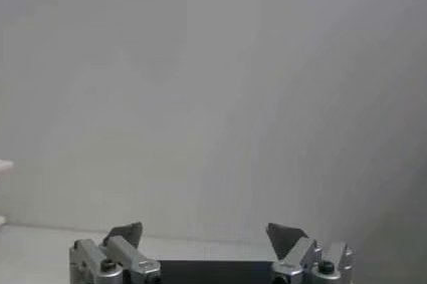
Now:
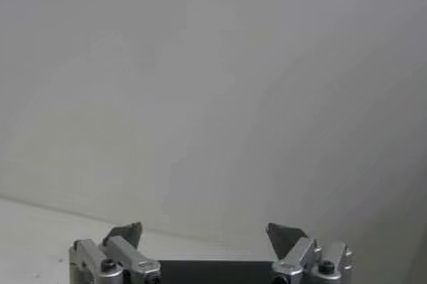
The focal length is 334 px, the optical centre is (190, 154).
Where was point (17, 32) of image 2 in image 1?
[42, 75]
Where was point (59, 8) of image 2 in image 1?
[77, 48]
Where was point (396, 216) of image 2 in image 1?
[417, 195]
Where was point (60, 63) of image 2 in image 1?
[84, 97]
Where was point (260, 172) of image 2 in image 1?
[282, 171]
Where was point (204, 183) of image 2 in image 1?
[231, 188]
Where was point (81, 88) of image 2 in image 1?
[106, 117]
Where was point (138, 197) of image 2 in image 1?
[170, 210]
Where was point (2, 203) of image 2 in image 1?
[46, 233]
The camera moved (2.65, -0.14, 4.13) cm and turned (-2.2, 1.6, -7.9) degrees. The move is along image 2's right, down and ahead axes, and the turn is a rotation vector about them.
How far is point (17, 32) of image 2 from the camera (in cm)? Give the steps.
Same point in image 1: (42, 75)
Lens distortion: small
With the camera's turn undone = (42, 75) rotated by (2.2, -1.6, 7.9) degrees = (43, 39)
Parallax in x = 43 - 17 = 26 px
Pixels from centre = 43 - 190 = -147 px
Depth = (focal length * move right - pixels from centre * move ahead) / parallax = (334 * 2.65 - (-147) * 4.13) / 26 = (885.1 - (-607.11)) / 26 = 1492.21 / 26 = 57.4 cm
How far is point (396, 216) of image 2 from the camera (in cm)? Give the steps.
Same point in image 1: (417, 195)
Lens distortion: small
With the camera's turn undone = (417, 195) rotated by (2.2, -1.6, 7.9) degrees = (396, 211)
Parallax in y = 211 - 216 = -5 px, too small to triangulate
Depth ~ 58.2 cm
